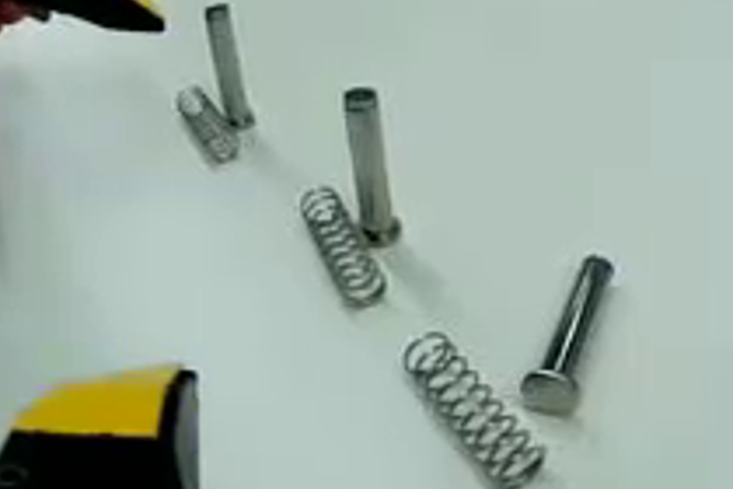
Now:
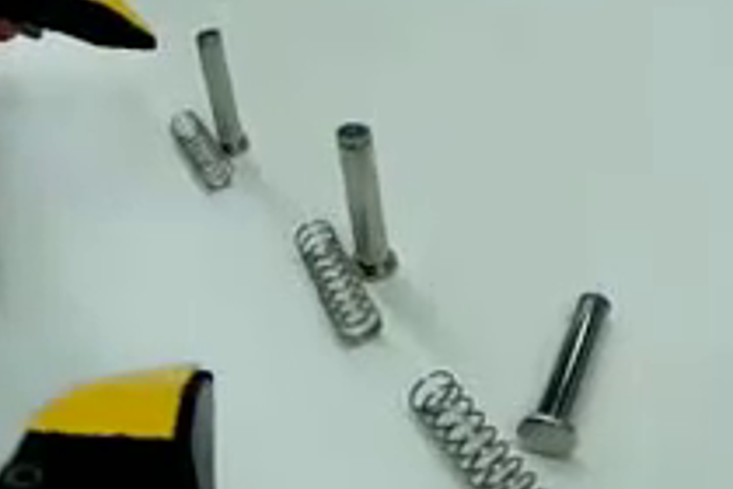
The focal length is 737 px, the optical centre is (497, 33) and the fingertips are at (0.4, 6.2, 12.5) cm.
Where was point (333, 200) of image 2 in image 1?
[339, 168]
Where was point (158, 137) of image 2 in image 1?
[165, 114]
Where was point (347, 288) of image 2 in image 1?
[352, 252]
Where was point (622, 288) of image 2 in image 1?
[624, 256]
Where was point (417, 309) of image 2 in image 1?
[420, 273]
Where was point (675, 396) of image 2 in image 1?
[676, 359]
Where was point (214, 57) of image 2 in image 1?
[223, 32]
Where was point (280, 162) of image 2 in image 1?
[286, 132]
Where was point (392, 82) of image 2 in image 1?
[397, 61]
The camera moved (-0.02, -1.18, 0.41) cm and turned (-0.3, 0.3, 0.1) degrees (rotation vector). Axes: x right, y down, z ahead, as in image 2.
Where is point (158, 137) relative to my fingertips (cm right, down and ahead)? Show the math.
Match in image 1: (165, 114)
Lens distortion: too large to triangulate
Estimated depth ≈ 33.1 cm
Right of the camera ≈ -16.5 cm
Down from the camera ≈ 5.1 cm
From the fingertips = (right, down, depth) - fingertips = (-16.5, 5.1, 33.1) - (0.4, 6.2, 12.5) = (-16.9, -1.1, 20.6) cm
Would the fingertips close on that exact spot? no
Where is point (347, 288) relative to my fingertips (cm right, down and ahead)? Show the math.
Match in image 1: (352, 252)
Lens distortion: too large to triangulate
Estimated depth ≈ 22.9 cm
Right of the camera ≈ -4.9 cm
Down from the camera ≈ 8.4 cm
From the fingertips = (right, down, depth) - fingertips = (-4.9, 8.4, 22.9) - (0.4, 6.2, 12.5) = (-5.3, 2.2, 10.4) cm
Would the fingertips close on that exact spot? no
